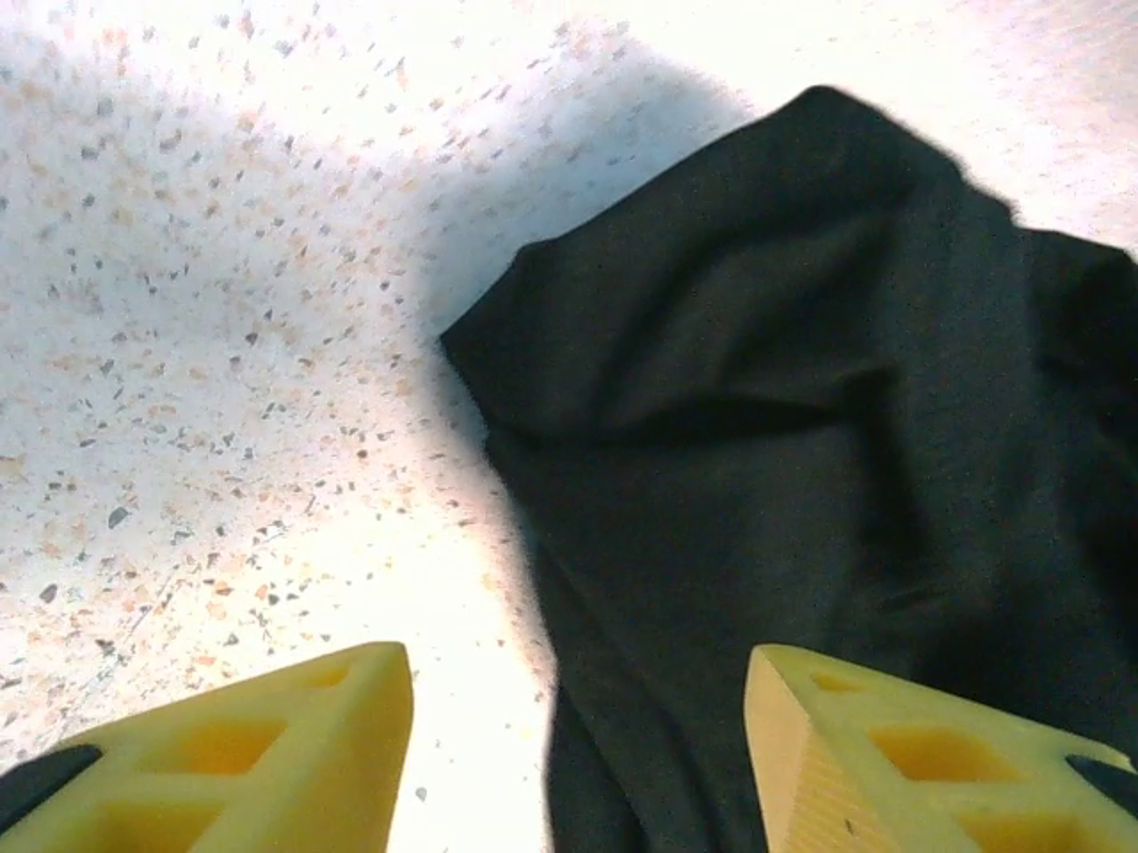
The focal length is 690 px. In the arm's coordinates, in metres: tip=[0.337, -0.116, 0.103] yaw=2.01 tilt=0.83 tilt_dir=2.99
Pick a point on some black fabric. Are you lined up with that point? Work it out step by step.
Black fabric: pixel (808, 404)
Spot straight below the gripper: (385, 622)
Error right in the picture ~ 0.087 m
Error up in the picture ~ 0.054 m
Picture right, in the arm's axes = (cos(yaw), sin(yaw)) = (cos(2.01), sin(2.01)) = (-0.425, 0.905)
Picture up, in the arm's axes = (-sin(yaw), cos(yaw)) = (-0.905, -0.425)
Move = error right * picture right + error up * picture up = 0.087 * (-0.425, 0.905) + 0.054 * (-0.905, -0.425) = (-0.086, 0.056) m
New position = tip + move = (0.337, -0.116) + (-0.086, 0.056) = (0.251, -0.060) m
Distance to move = sqrt((-0.086)**2 + 0.056**2) = 0.103 m
Lined up (within 0.02 m)? 0.103 >= 0.02, so no
